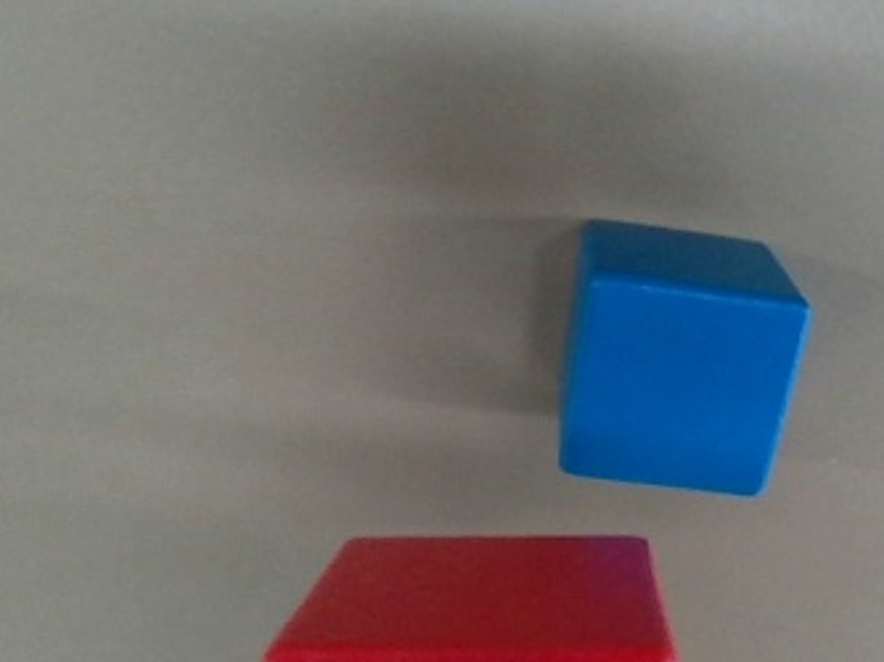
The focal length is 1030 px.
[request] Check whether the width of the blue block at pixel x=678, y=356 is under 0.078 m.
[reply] yes
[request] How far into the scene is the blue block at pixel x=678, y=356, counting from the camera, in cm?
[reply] 22.5
